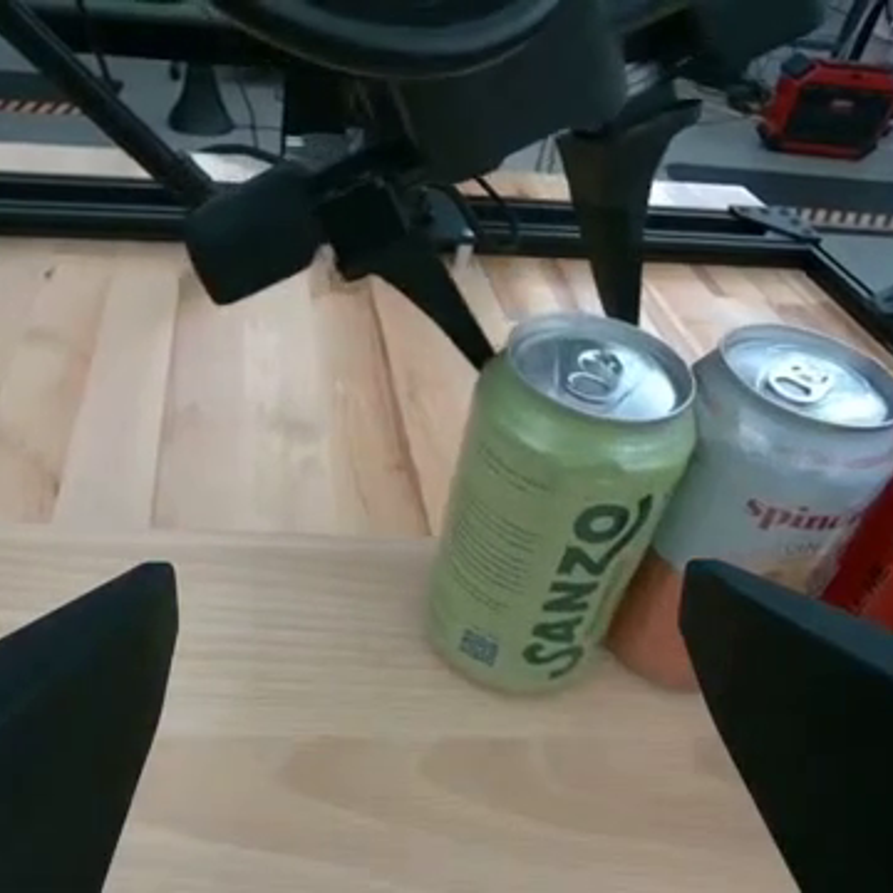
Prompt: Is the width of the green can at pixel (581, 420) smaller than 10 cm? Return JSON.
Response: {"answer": true}

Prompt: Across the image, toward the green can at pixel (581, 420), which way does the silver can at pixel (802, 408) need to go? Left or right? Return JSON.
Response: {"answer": "left"}

